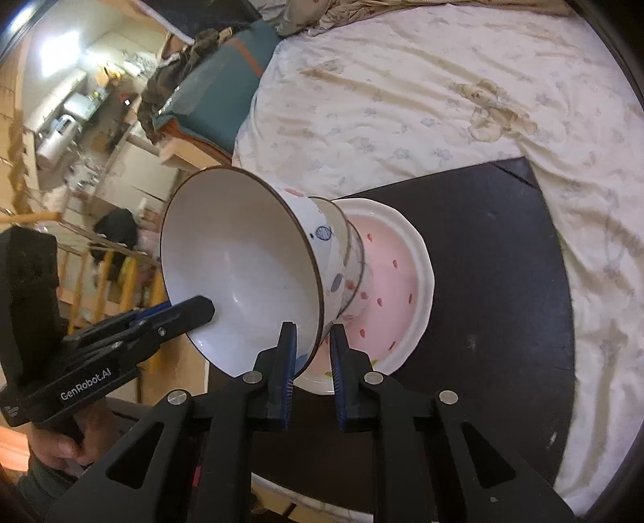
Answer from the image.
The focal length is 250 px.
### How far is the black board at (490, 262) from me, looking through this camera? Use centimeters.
19.0 centimeters.

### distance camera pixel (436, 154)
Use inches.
10.0 inches.

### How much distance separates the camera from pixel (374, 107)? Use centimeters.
33.3 centimeters.

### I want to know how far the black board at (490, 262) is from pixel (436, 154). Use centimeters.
14.9 centimeters.

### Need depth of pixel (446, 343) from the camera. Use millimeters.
194 millimeters.

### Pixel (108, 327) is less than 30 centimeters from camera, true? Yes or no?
Yes.

